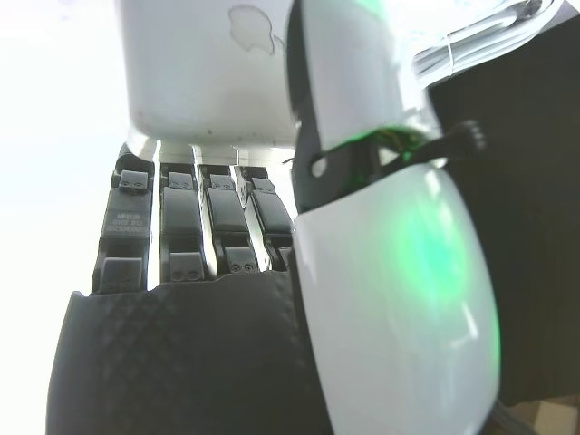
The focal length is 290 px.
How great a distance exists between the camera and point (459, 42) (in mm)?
267

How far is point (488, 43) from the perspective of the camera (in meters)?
0.27

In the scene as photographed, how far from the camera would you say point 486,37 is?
26.8 centimetres
